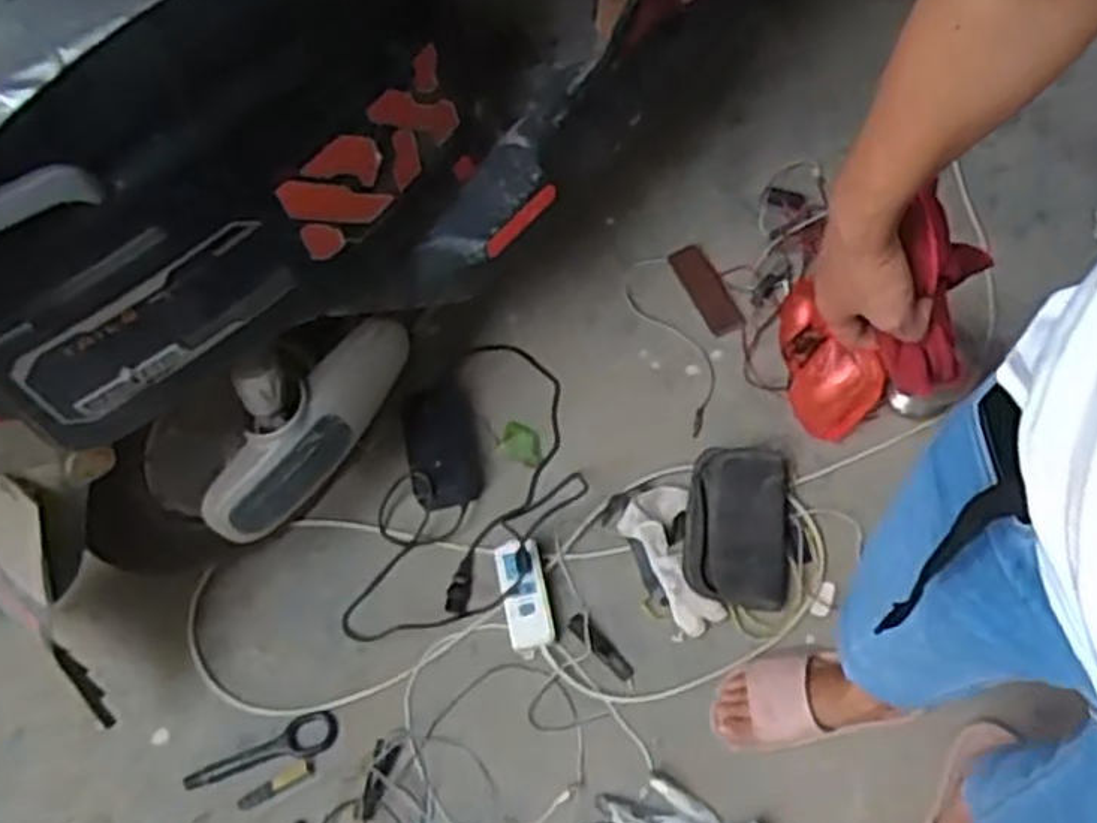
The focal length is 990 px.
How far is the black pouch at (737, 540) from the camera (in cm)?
129.1
